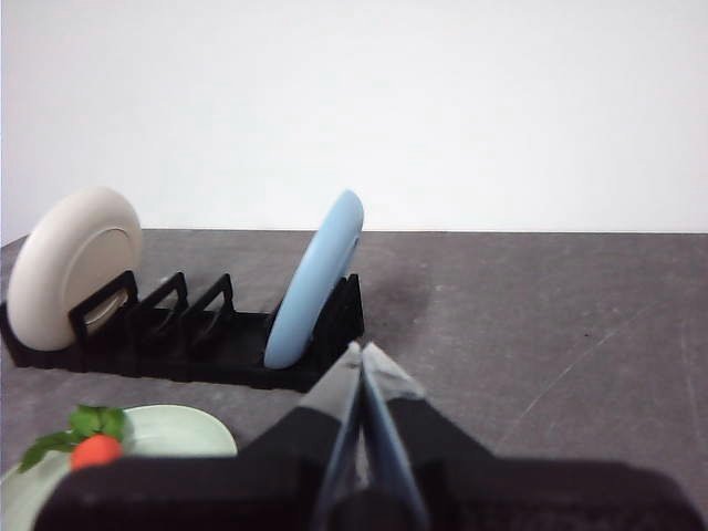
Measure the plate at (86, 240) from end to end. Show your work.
Real size ≈ 17.6 cm
Edge pixels: (13, 330), (125, 200)
Size in the image = √((125 - 13)² + (330 - 200)²) = 172 px
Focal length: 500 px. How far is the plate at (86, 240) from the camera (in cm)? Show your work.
Distance from the camera = focal length · real size / size in the image = 500 · 17.6 / 172 = 51.2 cm
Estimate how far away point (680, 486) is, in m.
0.366
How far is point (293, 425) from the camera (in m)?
0.089
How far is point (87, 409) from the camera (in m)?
0.443
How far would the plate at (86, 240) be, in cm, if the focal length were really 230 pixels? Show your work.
Distance from the camera = focal length · real size / size in the image = 230 · 17.6 / 172 = 23.5 cm
